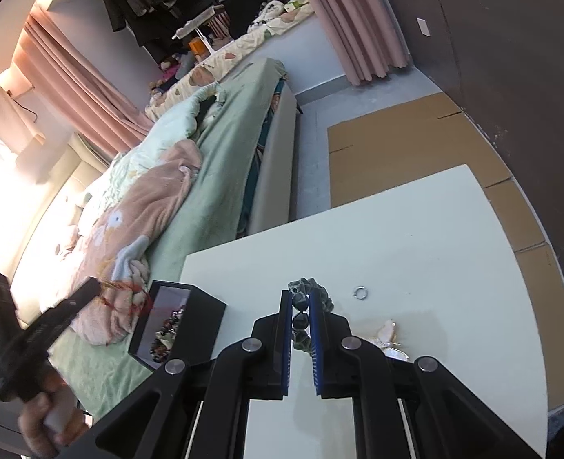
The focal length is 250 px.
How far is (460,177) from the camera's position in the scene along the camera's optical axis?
21.9 centimetres

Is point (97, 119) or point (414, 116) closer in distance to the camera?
point (414, 116)

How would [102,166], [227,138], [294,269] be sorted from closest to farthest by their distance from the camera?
[294,269], [227,138], [102,166]

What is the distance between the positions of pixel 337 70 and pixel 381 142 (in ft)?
2.588

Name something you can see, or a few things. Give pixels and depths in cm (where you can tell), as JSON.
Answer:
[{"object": "box", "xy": [200, 311], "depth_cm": 27.2}, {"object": "green sheet", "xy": [225, 164], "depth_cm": 63.5}, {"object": "pale butterfly charm", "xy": [388, 329], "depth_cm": 18.1}, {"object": "small silver ring", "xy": [360, 293]}, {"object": "dark green bead bracelet", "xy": [300, 321]}, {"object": "white table", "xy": [421, 245], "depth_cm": 21.2}]

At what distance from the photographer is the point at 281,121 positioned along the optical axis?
1.101 meters

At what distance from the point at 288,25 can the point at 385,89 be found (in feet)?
2.368

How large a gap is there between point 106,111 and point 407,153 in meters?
2.178

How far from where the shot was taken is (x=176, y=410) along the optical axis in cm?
4.9

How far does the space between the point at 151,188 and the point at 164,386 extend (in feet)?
2.106

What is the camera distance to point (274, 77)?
120.6cm

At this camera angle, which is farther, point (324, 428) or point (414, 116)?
point (414, 116)

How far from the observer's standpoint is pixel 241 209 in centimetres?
65.4

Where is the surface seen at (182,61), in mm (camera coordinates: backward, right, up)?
(-1865, -974, 1584)

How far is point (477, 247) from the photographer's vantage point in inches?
6.85

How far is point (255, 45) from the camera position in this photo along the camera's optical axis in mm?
1301

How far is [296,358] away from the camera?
219 millimetres

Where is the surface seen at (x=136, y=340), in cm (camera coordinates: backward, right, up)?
(-28.5, -20.6, -15.4)
